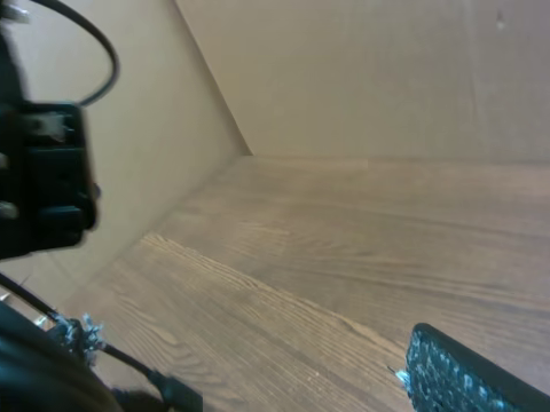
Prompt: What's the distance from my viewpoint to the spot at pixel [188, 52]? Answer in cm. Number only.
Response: 104.8

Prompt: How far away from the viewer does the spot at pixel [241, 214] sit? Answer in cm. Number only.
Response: 87.3

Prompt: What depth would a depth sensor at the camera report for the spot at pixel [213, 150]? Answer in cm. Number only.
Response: 113.4

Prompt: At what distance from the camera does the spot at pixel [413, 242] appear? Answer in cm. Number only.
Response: 56.6

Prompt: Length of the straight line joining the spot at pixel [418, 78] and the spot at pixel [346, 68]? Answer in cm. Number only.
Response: 14.3

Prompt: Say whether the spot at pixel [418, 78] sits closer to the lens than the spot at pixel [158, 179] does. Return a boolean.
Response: True

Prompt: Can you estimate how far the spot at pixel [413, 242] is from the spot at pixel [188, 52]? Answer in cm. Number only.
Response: 82.6

